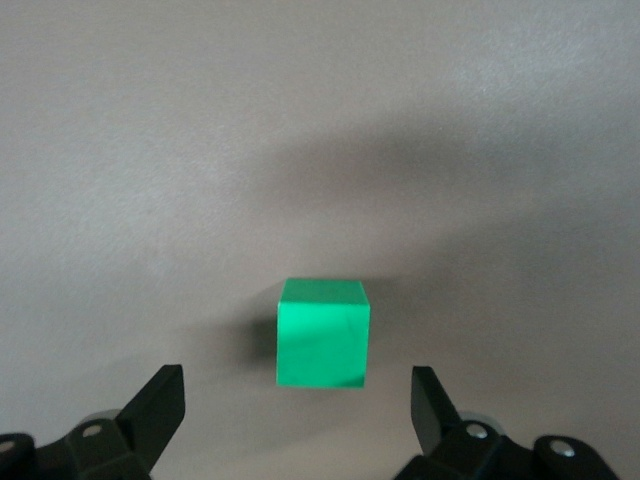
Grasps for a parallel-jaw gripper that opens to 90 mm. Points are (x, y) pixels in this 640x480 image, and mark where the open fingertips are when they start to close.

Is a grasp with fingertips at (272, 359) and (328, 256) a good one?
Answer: Yes

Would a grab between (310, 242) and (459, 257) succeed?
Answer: No

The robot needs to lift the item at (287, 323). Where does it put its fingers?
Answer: [[260, 316], [385, 319]]

